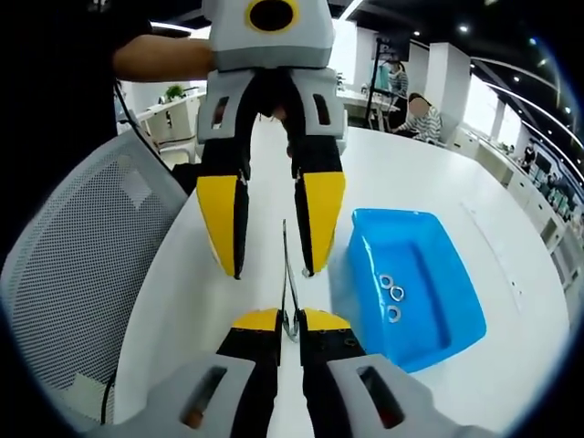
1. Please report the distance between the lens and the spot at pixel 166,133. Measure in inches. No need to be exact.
It's roughly 105 in from the lens.
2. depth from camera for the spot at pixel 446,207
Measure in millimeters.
306 mm from the camera.
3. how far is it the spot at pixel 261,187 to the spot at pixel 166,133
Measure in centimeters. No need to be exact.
Best guess: 362 cm.
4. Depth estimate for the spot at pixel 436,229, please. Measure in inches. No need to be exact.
Roughly 8 in from the viewpoint.
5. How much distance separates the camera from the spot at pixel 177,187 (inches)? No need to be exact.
That's 11 in.
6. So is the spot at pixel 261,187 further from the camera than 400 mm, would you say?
No.
